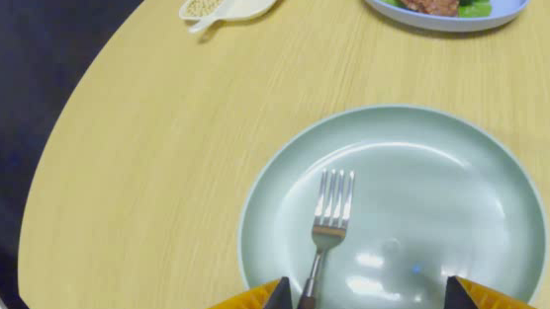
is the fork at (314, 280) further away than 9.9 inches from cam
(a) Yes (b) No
(b) No
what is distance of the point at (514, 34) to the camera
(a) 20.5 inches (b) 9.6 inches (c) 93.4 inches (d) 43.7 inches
(b) 9.6 inches
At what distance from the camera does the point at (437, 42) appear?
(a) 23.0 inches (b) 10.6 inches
(b) 10.6 inches
